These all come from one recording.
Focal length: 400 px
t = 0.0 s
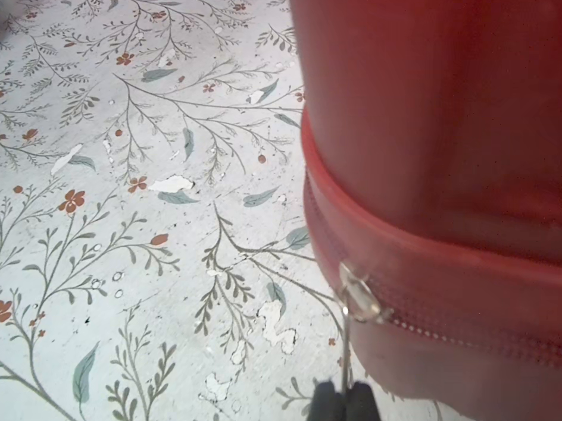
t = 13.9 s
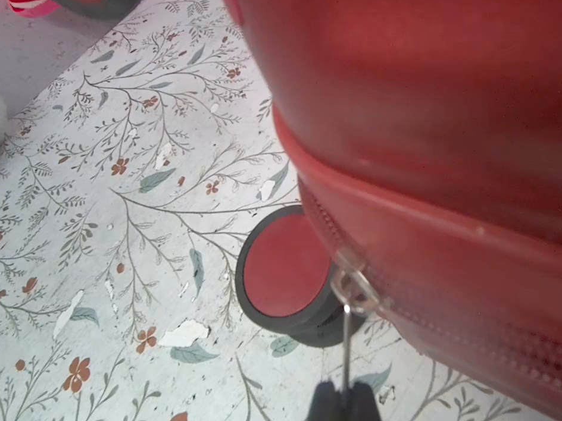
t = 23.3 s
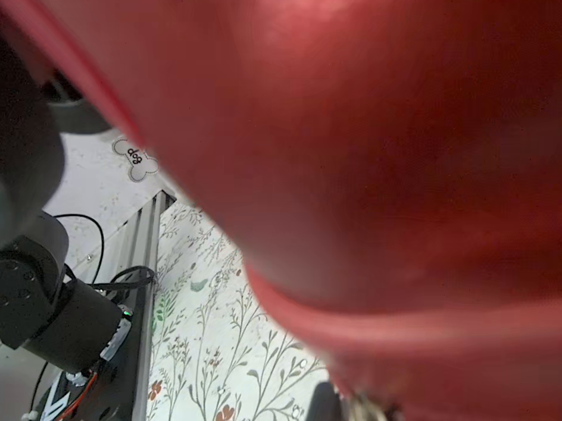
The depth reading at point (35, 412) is 17.6 inches.
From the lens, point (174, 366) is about 13.4 inches away.
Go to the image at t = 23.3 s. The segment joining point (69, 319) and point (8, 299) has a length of 2.0 inches.
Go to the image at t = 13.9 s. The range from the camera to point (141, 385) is 9.7 inches.
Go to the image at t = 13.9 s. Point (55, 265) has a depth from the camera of 13.3 inches.
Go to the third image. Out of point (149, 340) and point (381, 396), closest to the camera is point (381, 396).
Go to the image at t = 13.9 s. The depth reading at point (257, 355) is 8.8 inches.
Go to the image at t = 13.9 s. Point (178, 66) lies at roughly 17.1 inches from the camera.
